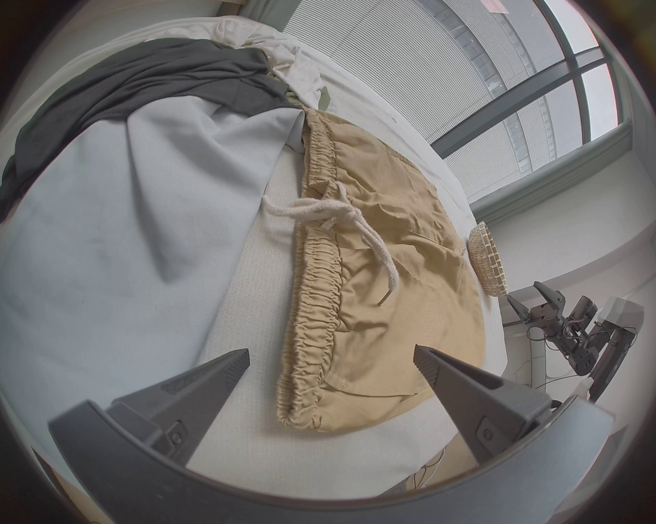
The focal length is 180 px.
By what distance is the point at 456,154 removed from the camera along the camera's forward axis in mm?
1061

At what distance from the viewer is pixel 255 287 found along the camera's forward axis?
115mm

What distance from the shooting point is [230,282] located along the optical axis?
0.344 ft

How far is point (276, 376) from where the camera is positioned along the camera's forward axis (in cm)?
10.1

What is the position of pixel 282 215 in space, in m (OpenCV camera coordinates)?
(-0.033, -0.035, 0.127)

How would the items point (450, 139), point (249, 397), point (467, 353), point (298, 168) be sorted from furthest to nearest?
point (450, 139) → point (467, 353) → point (298, 168) → point (249, 397)

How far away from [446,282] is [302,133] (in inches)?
13.49

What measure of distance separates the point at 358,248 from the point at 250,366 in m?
0.12

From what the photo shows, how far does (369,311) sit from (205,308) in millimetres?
113

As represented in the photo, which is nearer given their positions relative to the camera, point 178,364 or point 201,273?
point 178,364

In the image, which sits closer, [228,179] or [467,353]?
[228,179]

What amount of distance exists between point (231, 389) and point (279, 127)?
0.21 m

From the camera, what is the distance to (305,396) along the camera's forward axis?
7.4 cm

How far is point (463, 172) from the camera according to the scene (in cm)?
118.7

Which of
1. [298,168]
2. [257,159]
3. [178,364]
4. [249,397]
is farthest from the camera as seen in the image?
[298,168]

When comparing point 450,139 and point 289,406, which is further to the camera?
point 450,139

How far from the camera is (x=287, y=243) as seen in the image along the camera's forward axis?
14.1cm

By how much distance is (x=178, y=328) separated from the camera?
0.237 ft

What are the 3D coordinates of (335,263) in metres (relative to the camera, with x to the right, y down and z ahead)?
(0.006, 0.001, 0.134)

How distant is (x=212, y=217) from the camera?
0.327 ft

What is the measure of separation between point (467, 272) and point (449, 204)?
0.32m

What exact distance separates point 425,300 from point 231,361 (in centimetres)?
25.1

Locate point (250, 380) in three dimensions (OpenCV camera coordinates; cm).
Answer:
(-4.8, 7.3, 9.1)
